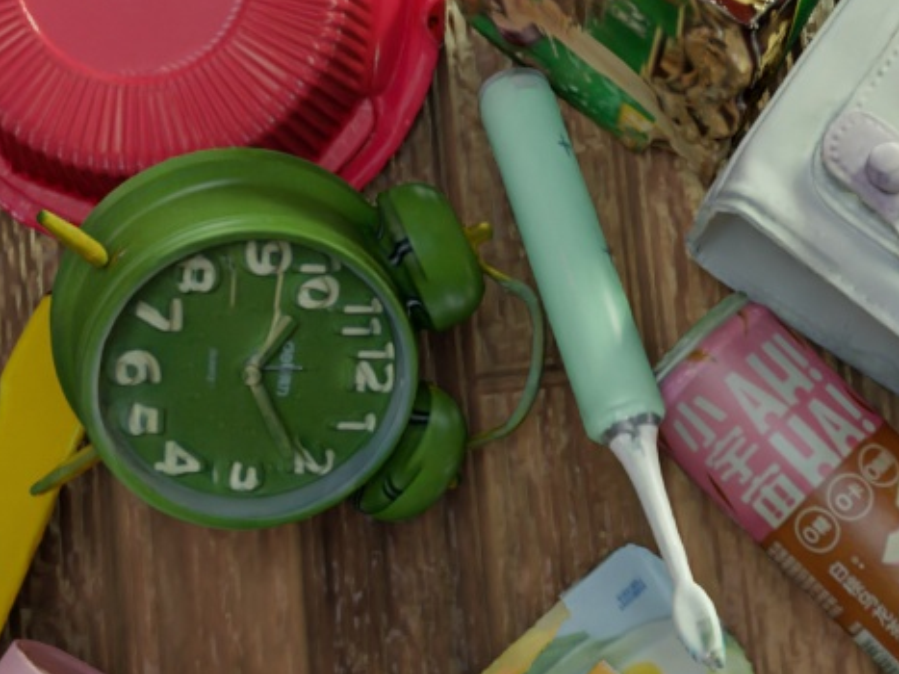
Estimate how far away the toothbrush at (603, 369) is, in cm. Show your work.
Edge pixels: (504, 72), (714, 667)
Physical size across the line of sight ≈ 19.7 cm
Size in the image = √((714 − 504)² + (667 − 72)²) = 631 px
Focal length ≈ 1770 px
Depth = focal length × physical size ÷ size in the image = 1770 × 19.7 ÷ 631 = 55.3 cm
